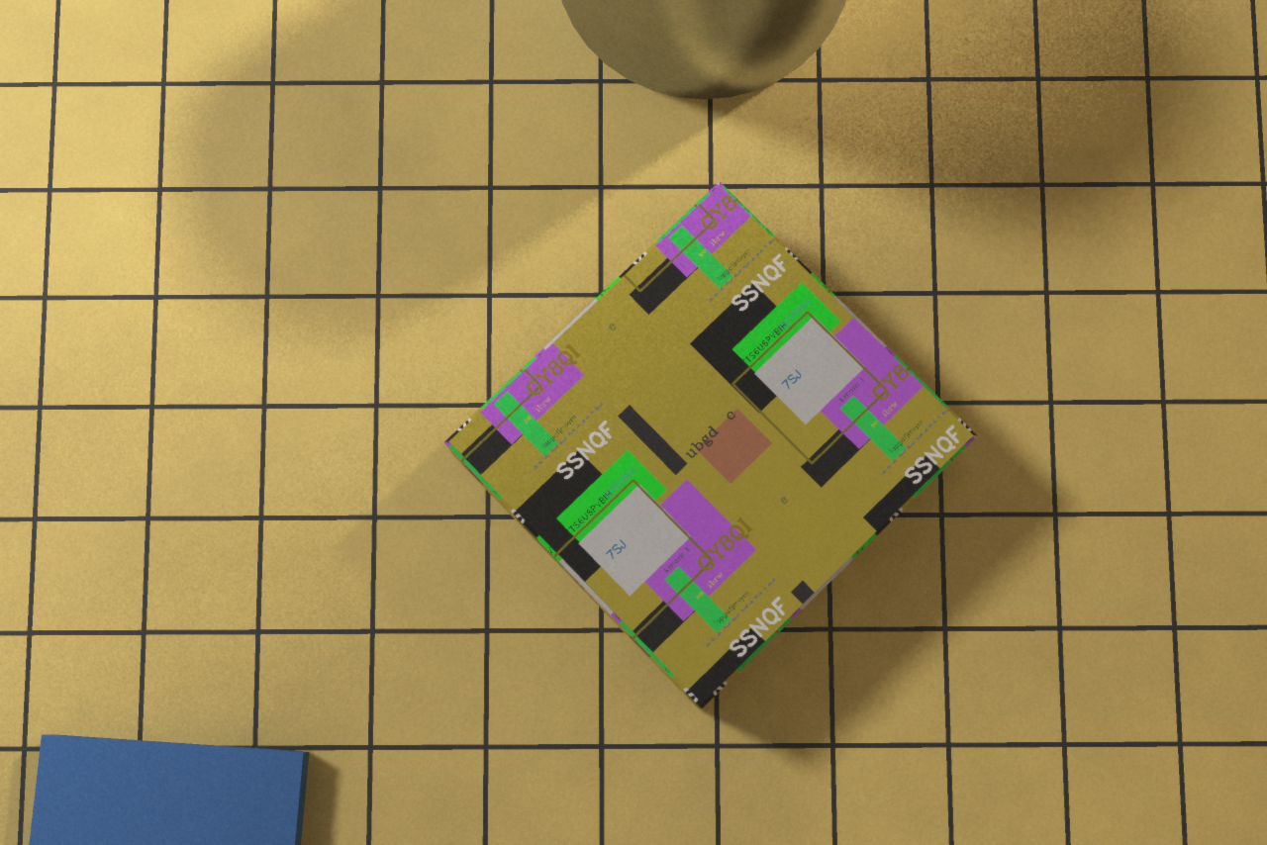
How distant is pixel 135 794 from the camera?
16.59 inches

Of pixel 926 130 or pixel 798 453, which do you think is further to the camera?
pixel 926 130

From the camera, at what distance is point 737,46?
420mm

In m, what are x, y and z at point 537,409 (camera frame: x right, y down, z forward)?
(-0.021, -0.003, 0.415)

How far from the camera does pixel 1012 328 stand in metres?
0.445

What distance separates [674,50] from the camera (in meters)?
0.424

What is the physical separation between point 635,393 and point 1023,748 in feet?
0.396

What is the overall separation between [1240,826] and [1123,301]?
0.124 metres

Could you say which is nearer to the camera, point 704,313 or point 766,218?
point 704,313

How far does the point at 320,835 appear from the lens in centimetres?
42.8

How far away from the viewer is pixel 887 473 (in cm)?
41.3

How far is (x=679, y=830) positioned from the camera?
42.7 cm

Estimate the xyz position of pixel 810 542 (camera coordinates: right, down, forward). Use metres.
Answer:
(0.039, 0.026, 0.410)

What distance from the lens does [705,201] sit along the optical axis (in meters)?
0.423

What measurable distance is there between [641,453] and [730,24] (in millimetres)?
95

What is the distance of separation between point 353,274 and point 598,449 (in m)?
0.080
